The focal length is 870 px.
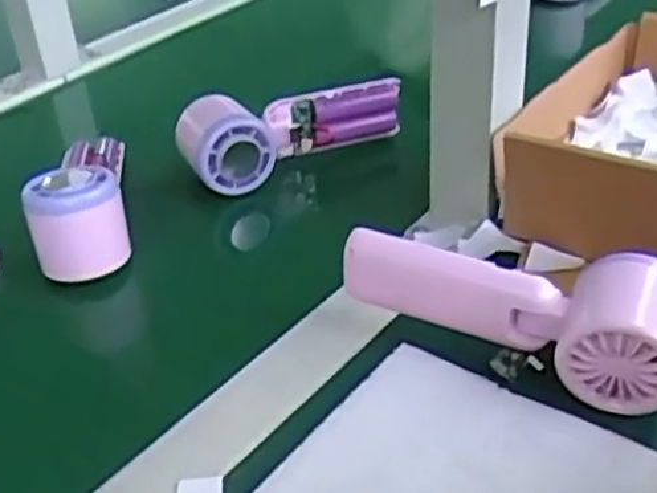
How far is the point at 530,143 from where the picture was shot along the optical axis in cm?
46.1

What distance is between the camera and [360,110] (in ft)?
2.01

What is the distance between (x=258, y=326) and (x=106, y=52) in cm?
31.9

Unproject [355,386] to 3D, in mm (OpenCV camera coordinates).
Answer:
(13, 67, 417)

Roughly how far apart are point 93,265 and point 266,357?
130mm

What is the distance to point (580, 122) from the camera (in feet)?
1.84

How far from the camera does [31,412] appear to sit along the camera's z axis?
57.8cm

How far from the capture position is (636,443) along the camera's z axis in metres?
0.37

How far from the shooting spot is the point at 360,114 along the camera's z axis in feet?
2.02

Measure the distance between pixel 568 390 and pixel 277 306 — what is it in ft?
0.95

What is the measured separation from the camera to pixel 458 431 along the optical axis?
38.9cm

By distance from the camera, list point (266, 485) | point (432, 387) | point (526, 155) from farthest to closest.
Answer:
1. point (526, 155)
2. point (432, 387)
3. point (266, 485)

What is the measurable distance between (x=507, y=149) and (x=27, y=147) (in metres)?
0.46

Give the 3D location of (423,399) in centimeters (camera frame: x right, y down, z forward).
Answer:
(4.4, 7.1, 40.4)

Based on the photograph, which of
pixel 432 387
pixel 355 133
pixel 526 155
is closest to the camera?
pixel 432 387

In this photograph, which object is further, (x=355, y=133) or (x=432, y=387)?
(x=355, y=133)

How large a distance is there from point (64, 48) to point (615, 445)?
584 mm

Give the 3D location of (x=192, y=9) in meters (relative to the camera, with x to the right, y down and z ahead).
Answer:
(-0.135, -0.236, 0.859)

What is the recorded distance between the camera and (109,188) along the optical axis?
0.51 m

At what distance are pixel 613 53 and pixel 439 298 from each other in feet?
0.87

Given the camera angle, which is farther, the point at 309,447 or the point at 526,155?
the point at 526,155

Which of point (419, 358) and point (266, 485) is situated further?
point (419, 358)

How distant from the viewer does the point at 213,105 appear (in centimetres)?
60.0
